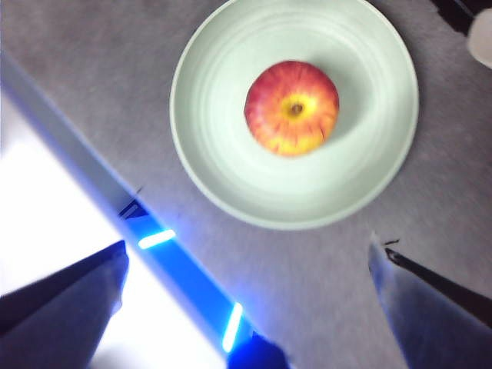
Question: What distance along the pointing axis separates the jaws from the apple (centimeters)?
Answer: Approximately 12.8cm.

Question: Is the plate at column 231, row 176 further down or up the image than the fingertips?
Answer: The plate at column 231, row 176 is further up in the image.

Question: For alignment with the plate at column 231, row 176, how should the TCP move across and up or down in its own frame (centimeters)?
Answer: Shift 1.9cm left and 3.5cm down.

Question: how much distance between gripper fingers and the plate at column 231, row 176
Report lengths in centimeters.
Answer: Something like 18.3cm.

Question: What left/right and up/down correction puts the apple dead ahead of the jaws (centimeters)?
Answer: 2.8cm right and 3.4cm up.

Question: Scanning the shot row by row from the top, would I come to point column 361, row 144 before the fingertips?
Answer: Yes.

